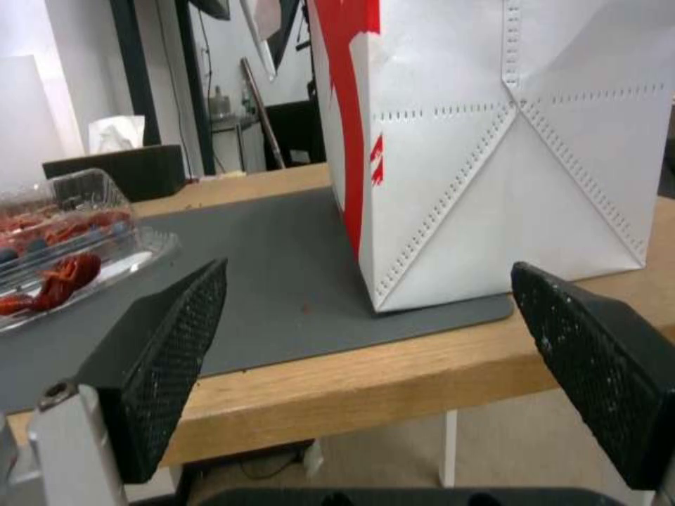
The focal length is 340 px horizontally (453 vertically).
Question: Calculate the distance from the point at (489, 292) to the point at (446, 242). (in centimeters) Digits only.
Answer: 4.9

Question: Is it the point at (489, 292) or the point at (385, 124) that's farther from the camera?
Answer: point at (489, 292)

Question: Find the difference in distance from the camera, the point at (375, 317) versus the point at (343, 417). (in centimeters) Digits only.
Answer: 5.2

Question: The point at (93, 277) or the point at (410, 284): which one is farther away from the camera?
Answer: point at (93, 277)

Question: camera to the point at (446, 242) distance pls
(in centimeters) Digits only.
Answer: 23.3

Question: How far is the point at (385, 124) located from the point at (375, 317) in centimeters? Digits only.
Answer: 10.8

